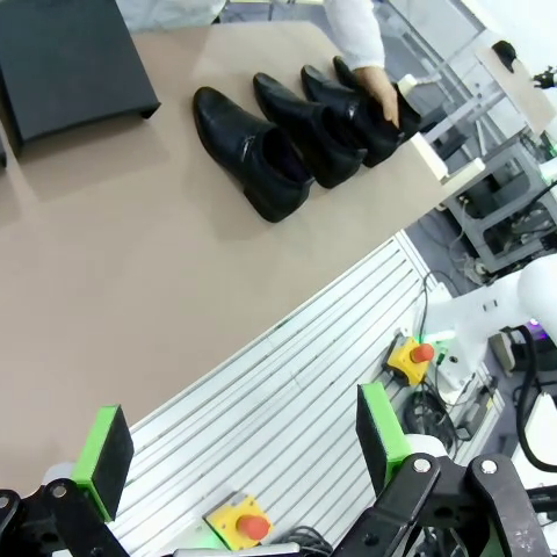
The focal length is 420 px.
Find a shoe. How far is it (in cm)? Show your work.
Pixel: (246, 144)
Edges: (225, 168), (275, 126)
Apparent span = √((275 − 225)² + (168 − 126)²) = 65 px
Physical span ≈ 10.2 cm
Depth = focal length × physical span ÷ apparent span = 420 × 10.2 ÷ 65 = 65.9 cm
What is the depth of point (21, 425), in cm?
41.8
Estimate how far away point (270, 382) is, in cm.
72.9
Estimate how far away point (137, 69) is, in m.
0.565
